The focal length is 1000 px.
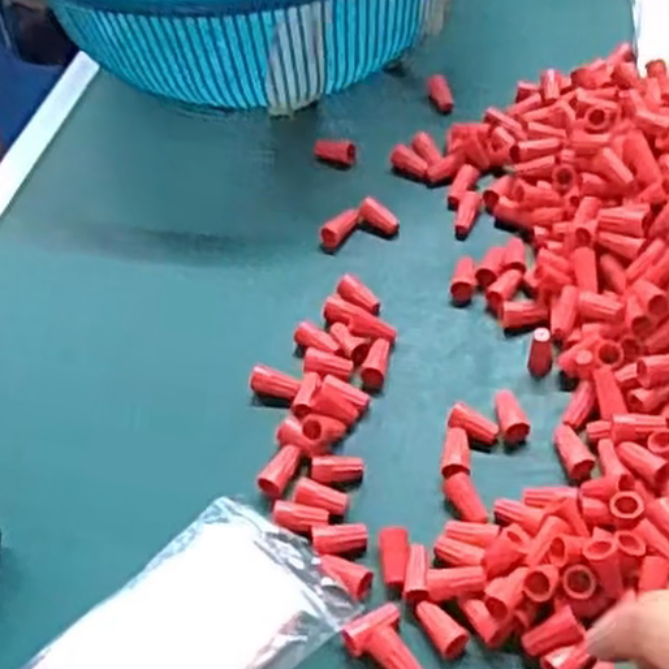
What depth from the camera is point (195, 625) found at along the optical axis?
1.237ft

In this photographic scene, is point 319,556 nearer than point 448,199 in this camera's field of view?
Yes

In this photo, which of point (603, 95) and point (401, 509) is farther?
point (603, 95)

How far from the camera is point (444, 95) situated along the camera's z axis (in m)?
0.575

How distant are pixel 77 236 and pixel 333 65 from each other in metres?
0.173

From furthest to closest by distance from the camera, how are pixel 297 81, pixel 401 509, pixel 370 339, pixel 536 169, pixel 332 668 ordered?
pixel 297 81
pixel 536 169
pixel 370 339
pixel 401 509
pixel 332 668

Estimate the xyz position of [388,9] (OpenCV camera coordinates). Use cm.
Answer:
(3.1, -18.3, 56.3)

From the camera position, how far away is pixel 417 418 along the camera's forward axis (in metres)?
0.441

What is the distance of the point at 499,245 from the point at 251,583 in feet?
0.688

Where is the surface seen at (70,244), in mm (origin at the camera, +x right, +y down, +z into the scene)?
(-136, -47, 534)

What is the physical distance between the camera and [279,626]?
37.6 cm

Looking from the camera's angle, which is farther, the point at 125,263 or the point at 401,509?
the point at 125,263

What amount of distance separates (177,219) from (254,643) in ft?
0.820

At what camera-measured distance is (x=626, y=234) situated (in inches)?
17.80

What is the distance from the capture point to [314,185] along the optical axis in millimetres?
547

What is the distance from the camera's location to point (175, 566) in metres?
0.390

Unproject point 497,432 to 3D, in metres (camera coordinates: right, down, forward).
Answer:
(0.070, 0.042, 0.424)

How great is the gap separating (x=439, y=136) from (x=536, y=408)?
0.636 feet

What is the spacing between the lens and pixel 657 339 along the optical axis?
1.374ft

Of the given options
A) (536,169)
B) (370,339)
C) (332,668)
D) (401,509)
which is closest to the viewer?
(332,668)

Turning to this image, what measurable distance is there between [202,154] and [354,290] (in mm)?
145

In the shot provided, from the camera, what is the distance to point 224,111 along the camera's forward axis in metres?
0.587

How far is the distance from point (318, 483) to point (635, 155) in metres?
0.219
